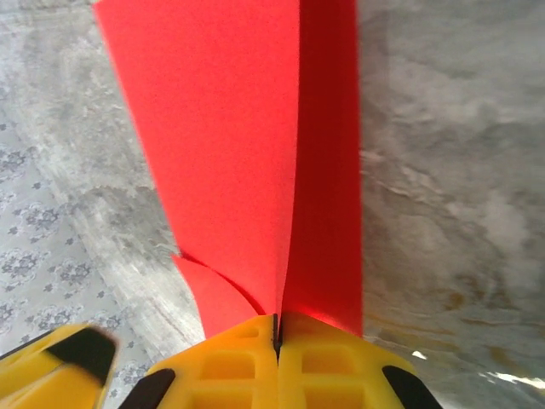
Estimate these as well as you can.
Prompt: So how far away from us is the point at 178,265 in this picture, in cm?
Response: Somewhere near 16.7 cm.

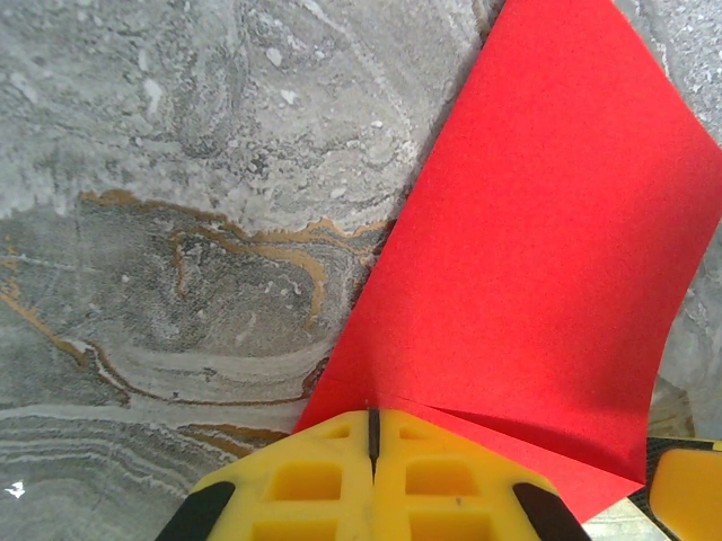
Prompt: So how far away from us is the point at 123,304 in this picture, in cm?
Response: Somewhere near 7.4 cm.

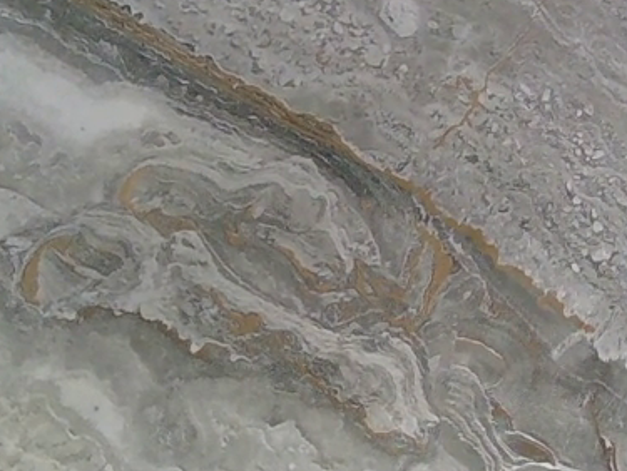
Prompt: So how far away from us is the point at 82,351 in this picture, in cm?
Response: Somewhere near 14.0 cm.

